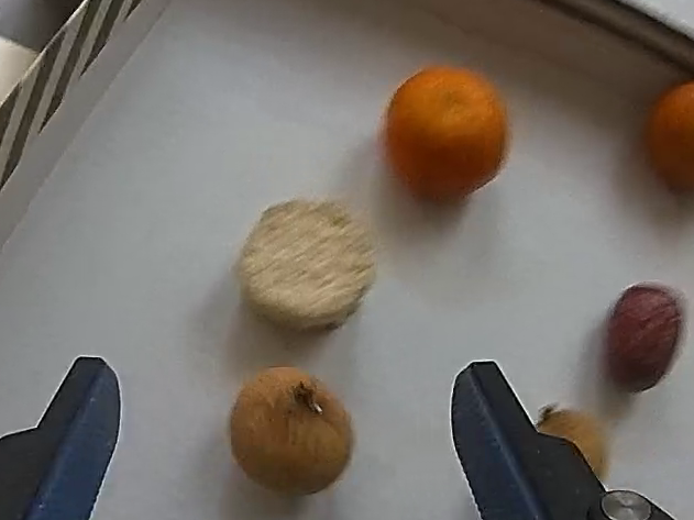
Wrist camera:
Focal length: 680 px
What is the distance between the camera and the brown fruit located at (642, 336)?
0.151 m
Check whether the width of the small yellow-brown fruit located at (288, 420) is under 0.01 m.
nope
